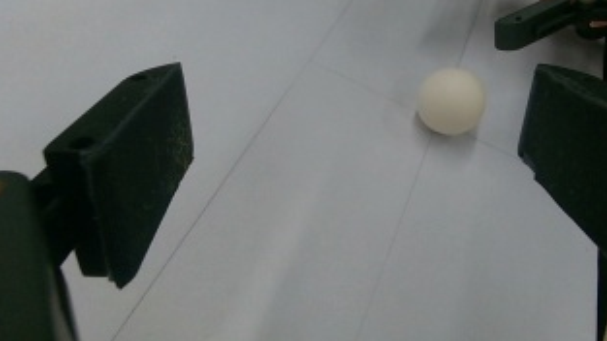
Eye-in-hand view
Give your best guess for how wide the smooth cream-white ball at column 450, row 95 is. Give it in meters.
0.037
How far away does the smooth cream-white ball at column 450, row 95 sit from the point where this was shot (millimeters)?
238
